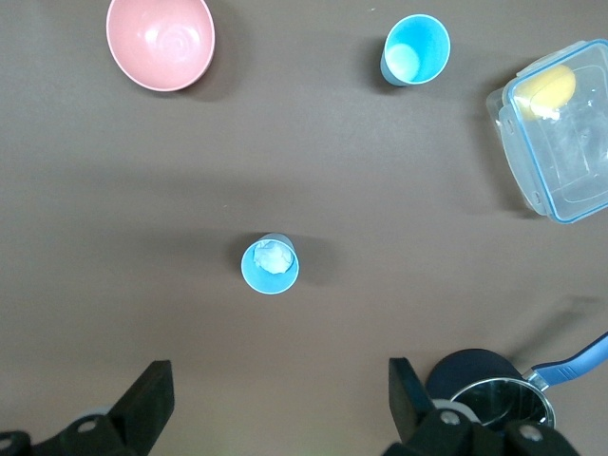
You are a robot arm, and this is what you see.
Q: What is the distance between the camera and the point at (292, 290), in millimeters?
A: About 579 mm.
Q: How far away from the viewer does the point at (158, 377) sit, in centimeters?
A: Maybe 13 cm.
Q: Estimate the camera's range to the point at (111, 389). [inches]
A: I'd estimate 25 in.
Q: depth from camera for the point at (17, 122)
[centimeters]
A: It's roughly 52 cm from the lens.
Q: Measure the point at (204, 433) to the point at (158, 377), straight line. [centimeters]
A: roughly 60 cm
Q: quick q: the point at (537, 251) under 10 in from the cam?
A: no
